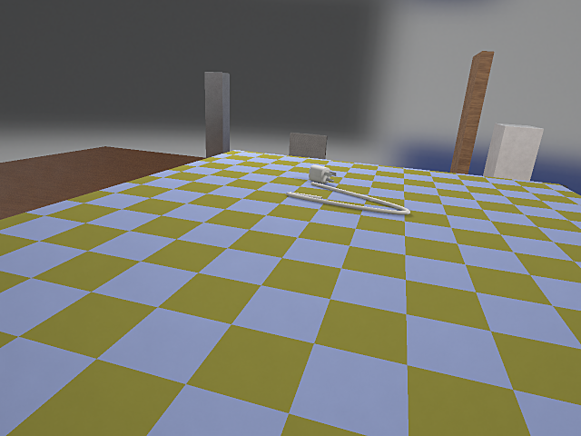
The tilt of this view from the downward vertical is 71 deg.
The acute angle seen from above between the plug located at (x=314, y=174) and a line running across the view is 45 deg.
